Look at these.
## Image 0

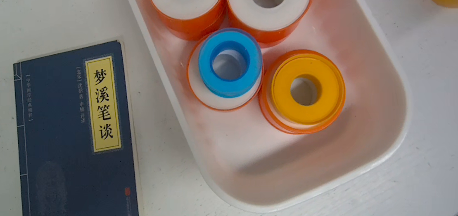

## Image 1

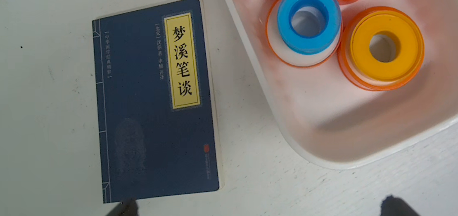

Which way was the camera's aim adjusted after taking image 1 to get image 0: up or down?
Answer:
up
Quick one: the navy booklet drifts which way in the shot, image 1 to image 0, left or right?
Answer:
left
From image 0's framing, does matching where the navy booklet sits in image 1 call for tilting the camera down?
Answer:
yes
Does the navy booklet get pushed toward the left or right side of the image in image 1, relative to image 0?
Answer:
right
